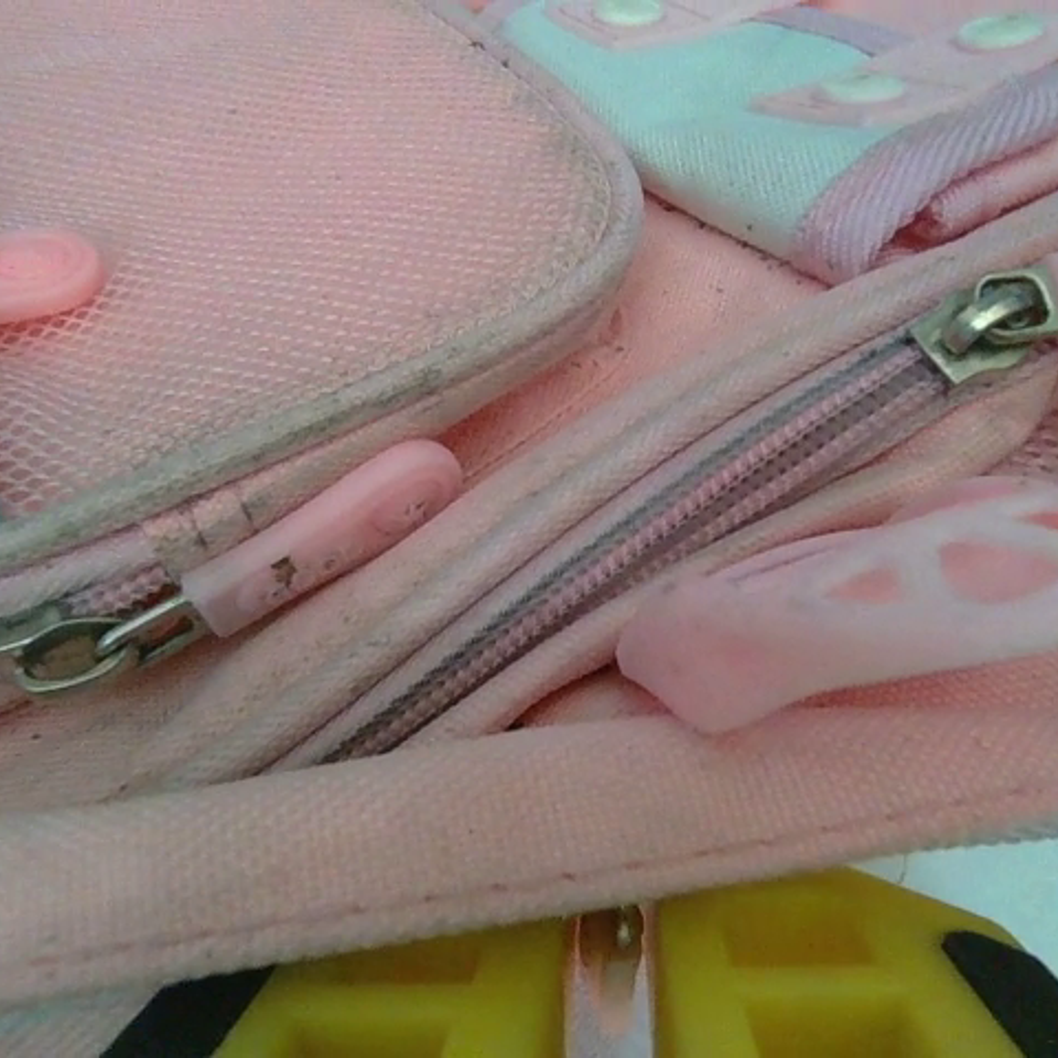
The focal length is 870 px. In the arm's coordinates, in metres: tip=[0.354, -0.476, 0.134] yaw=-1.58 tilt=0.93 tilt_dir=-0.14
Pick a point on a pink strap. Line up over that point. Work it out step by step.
Pink strap: pixel (545, 827)
Spot straight below the gripper: (606, 845)
Error right in the image ≈ -0.009 m
Error up in the image ≈ -0.002 m
Image right, in the arm's axes = (cos(yaw), sin(yaw)) = (cos(-1.58), sin(-1.58)) = (-0.009, -1.000)
Image up, in the arm's axes = (-sin(yaw), cos(yaw)) = (1.000, -0.009)
Move = error right × image right + error up × image up = -0.009 × (-0.009, -1.000) + (-0.002) × (1.000, -0.009) = (-0.002, 0.009) m
Goal = tip + move = (0.354, -0.476) + (-0.002, 0.009) = (0.352, -0.467) m
Distance to move = √((-0.002)² + 0.009²) = 0.009 m
Lined up before moving (within 0.02 m)? 0.009 < 0.02, so yes
